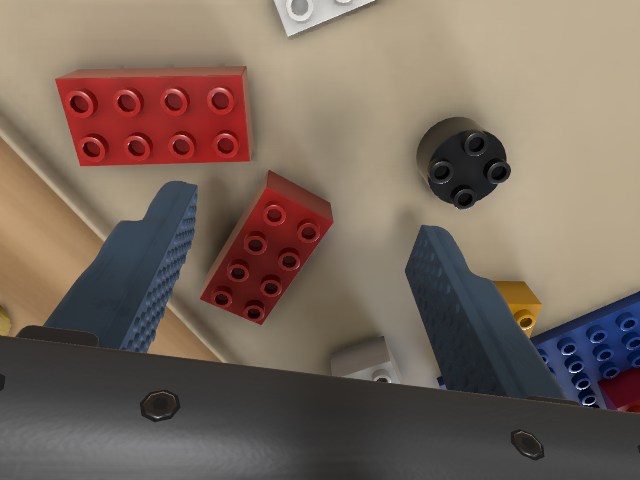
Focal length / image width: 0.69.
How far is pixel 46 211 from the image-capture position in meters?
0.202

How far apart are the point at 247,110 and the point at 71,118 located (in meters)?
0.062

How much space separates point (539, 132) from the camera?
192mm

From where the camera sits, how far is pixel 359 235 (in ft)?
0.697

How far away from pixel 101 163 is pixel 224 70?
0.190 feet

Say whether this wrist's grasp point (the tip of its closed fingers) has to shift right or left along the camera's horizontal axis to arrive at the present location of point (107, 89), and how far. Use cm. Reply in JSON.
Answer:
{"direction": "left", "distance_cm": 7.0}

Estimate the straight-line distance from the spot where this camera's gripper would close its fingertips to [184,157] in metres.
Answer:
0.055

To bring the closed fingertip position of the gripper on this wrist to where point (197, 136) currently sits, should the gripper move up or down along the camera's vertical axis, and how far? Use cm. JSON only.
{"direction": "up", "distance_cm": 3.5}

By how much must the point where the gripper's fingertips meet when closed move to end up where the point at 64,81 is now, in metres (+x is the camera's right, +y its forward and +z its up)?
(-0.083, 0.001, 0.051)

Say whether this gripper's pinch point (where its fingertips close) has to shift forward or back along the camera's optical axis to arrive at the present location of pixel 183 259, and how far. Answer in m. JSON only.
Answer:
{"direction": "back", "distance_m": 0.018}

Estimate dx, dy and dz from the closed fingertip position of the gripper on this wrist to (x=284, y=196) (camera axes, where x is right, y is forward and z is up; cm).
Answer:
(-1.0, 2.7, 1.4)

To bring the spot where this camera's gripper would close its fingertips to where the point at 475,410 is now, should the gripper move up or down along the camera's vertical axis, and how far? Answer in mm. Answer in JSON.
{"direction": "down", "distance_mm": 29}

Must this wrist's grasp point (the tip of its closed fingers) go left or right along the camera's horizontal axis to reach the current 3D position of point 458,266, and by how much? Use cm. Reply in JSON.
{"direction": "right", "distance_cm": 4.5}

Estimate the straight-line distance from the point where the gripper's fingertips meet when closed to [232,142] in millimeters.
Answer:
46

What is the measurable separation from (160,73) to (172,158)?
0.030m

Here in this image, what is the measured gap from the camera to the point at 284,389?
6.3cm

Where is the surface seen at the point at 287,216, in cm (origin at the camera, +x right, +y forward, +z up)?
(-1.3, 18.4, 1.0)

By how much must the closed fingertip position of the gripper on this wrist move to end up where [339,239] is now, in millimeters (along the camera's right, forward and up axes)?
(13, 60, -3)

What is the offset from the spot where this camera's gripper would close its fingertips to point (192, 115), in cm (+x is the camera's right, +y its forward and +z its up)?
(-4.2, 0.9, 4.2)

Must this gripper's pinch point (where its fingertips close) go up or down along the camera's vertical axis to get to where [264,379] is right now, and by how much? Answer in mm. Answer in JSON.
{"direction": "down", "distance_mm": 23}
